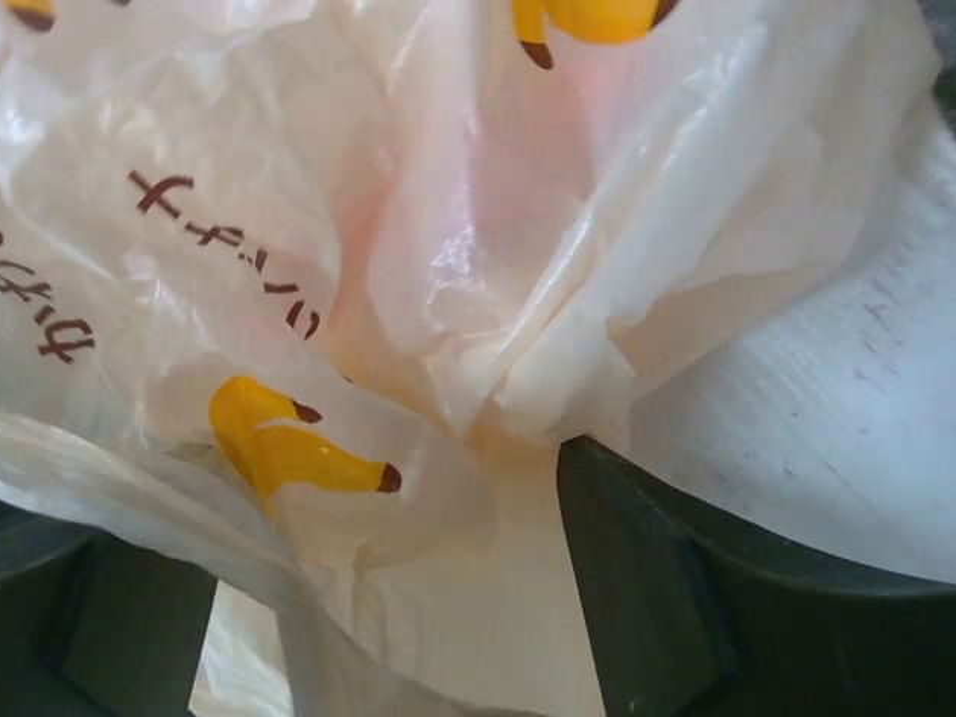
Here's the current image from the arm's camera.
- how far the bag near (461, 272) from gripper fingers
(Unit: meters)
- 0.042m
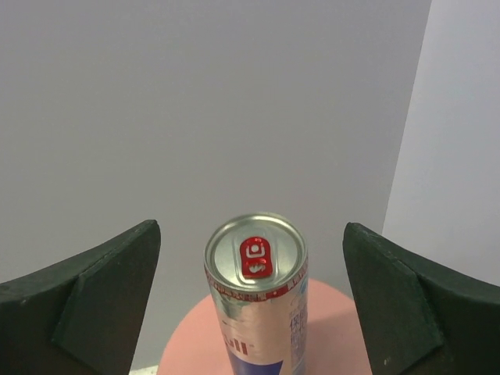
- how far the can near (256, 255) from gripper fingers
(Unit: meters)
- 0.020m
